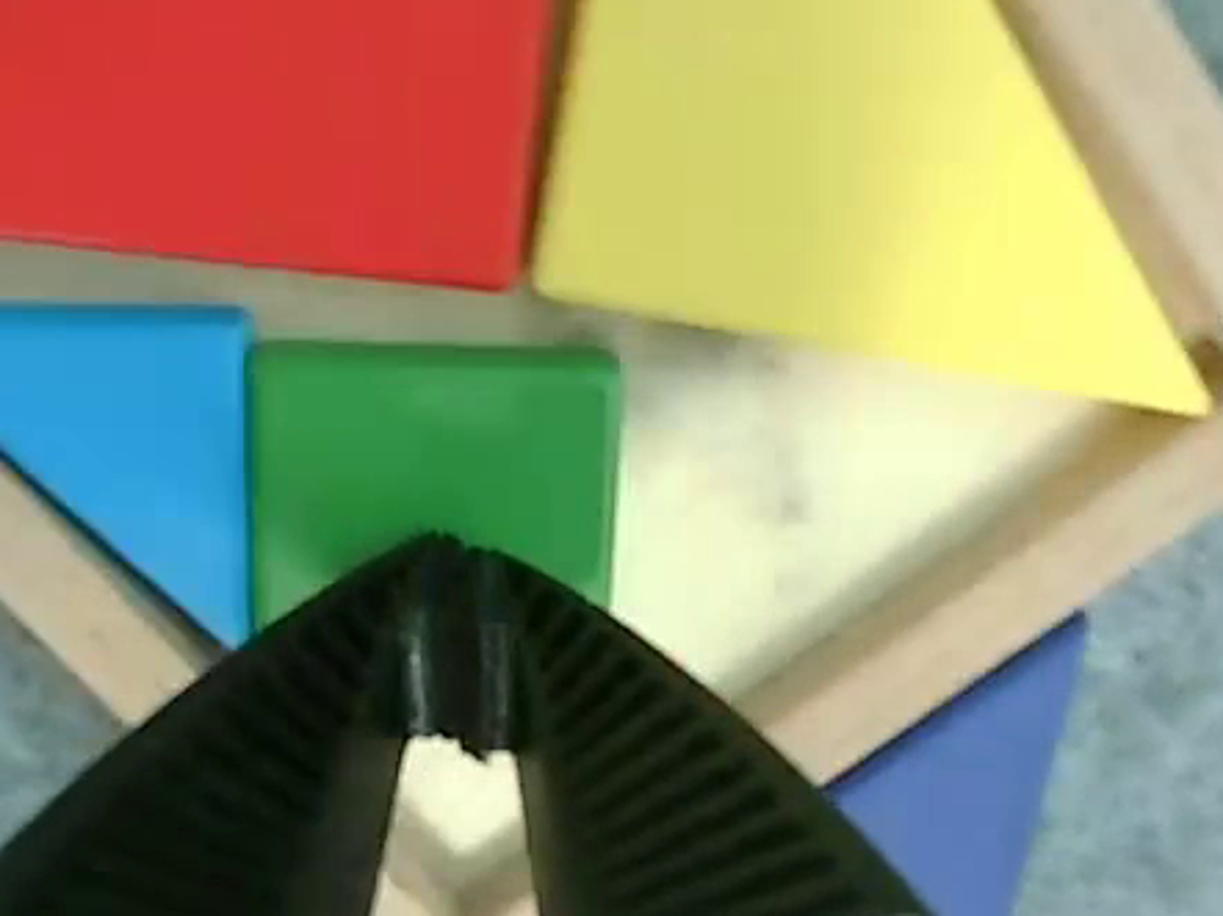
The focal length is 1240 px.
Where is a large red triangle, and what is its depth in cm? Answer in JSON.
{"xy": [267, 56], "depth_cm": 10.7}
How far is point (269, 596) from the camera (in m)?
0.120
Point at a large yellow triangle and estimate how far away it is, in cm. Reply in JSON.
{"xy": [814, 148], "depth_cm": 11.2}
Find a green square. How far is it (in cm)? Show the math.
Position in the image: (383, 444)
Endpoints: (253, 485), (612, 485)
Span in the image = 612 - 253 = 359 px
True span ≈ 3.4 cm
Depth = focal length * true span / span in the image = 1240 * 3.4 / 359 = 11.7 cm
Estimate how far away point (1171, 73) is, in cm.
11.4
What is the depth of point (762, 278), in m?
0.115
